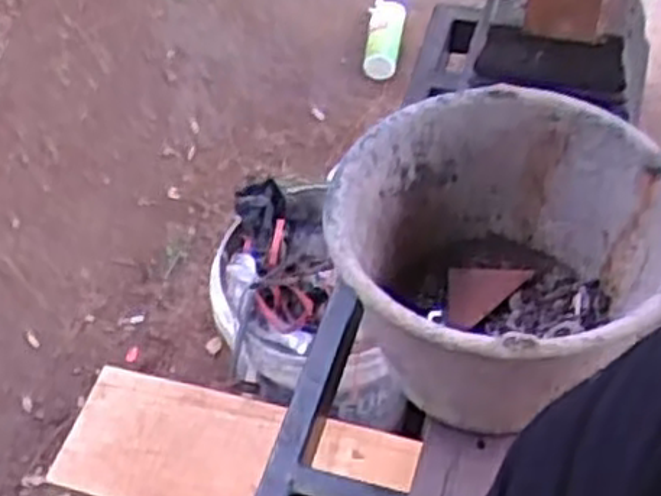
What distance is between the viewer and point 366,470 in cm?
126.0

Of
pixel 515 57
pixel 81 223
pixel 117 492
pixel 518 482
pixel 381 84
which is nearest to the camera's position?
pixel 518 482

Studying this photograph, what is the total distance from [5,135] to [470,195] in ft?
3.94

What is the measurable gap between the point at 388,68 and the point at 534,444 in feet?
5.94

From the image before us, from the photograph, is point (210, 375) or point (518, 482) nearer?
point (518, 482)

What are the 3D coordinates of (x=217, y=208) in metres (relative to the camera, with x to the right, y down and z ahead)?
(-0.210, -0.073, 1.891)

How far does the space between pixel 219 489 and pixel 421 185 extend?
21.32 inches

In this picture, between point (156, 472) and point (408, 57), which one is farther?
point (408, 57)

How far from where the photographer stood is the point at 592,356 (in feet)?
2.46

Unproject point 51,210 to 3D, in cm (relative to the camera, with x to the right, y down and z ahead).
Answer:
(-51.0, -6.9, 184.1)

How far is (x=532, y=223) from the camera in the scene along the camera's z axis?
3.146 ft

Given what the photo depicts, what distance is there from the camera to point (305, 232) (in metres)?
1.43

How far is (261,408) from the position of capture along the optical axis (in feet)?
4.39

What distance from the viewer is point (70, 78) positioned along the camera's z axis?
1934 mm

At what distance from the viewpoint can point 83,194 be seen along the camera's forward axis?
1874 mm

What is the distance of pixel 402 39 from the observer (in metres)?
2.10

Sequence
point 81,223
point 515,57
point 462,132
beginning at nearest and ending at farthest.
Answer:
1. point 462,132
2. point 515,57
3. point 81,223

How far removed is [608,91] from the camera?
1.05 meters

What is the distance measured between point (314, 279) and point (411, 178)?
0.50 meters

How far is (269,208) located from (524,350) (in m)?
0.72

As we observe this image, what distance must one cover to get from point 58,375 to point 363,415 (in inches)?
22.92

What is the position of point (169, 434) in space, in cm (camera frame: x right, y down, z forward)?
(-20.9, 24.3, 131.7)

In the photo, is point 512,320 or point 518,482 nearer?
point 518,482
